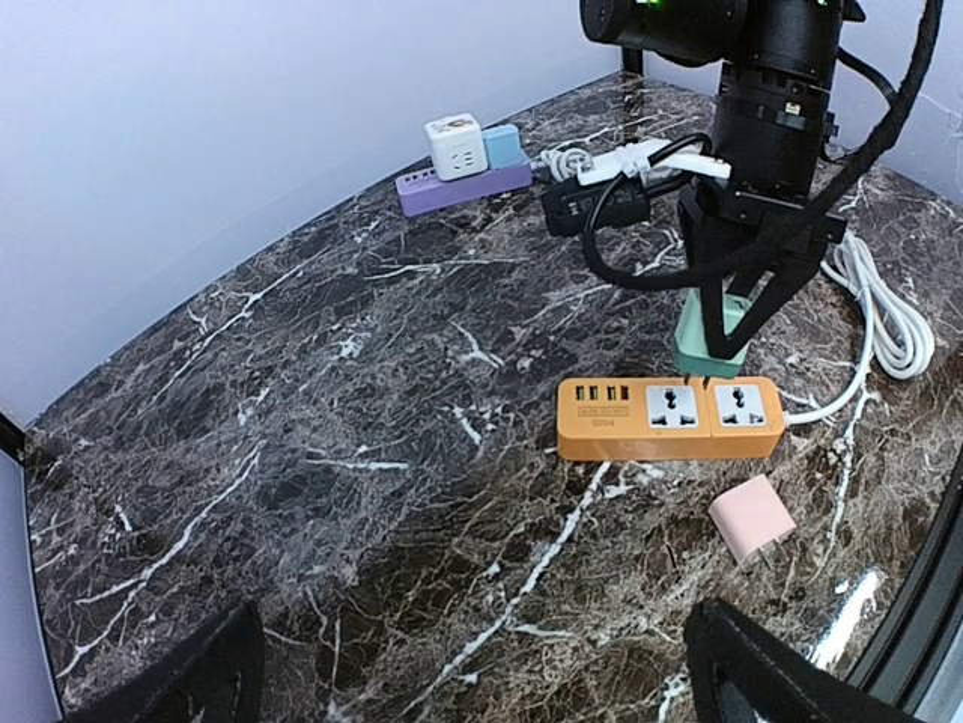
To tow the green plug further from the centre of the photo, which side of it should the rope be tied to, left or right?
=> right
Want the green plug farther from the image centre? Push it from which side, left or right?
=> left
